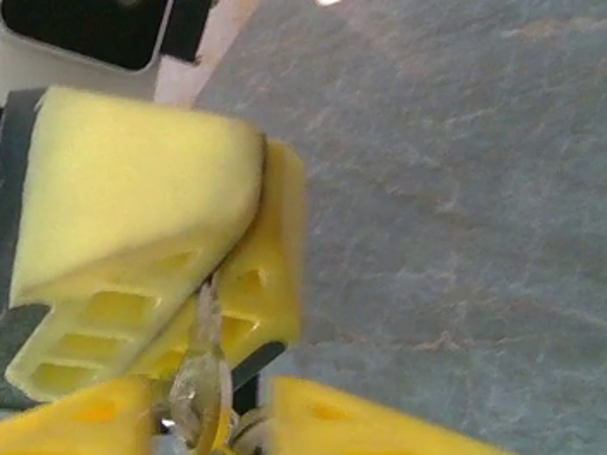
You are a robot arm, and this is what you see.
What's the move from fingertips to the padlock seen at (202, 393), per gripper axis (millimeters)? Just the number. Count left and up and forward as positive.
[2, 2, 1]
